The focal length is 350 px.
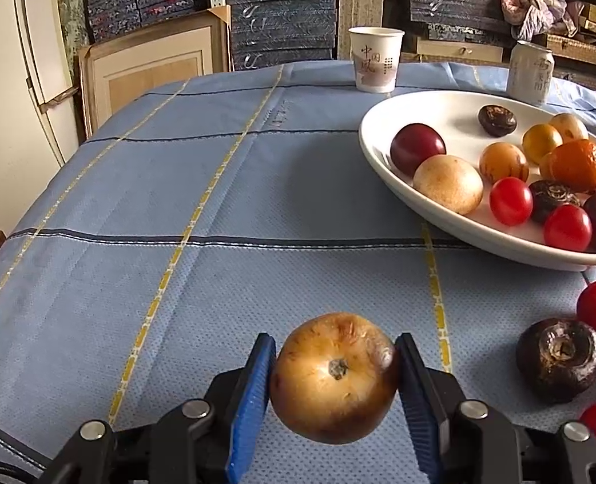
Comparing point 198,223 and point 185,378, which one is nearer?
point 185,378

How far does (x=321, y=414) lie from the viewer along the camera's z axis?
0.094 m

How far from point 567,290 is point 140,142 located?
1.380 feet

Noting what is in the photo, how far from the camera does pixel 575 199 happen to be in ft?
0.593

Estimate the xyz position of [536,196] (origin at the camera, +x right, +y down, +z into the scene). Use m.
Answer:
(0.156, -0.032, 0.192)

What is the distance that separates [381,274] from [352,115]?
0.236 m

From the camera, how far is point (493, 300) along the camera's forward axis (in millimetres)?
168

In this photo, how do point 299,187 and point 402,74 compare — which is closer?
point 299,187

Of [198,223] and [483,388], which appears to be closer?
[483,388]

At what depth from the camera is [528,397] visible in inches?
4.89

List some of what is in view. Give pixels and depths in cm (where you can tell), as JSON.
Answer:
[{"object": "brown-yellow round fruit", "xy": [334, 378], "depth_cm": 9.9}, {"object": "white oval plate", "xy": [385, 149]}, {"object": "white can", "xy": [531, 70], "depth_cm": 35.8}, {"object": "paper cup", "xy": [376, 59], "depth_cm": 39.3}]

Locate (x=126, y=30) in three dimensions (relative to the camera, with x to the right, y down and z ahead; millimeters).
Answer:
(-735, -879, 1143)

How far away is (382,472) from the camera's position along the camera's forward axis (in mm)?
114

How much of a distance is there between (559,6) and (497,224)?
1.355 meters

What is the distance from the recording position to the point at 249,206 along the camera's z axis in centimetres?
25.1

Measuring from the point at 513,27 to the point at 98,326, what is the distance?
1428 millimetres

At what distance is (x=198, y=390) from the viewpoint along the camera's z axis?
0.490ft

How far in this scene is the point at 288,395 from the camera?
0.098 metres
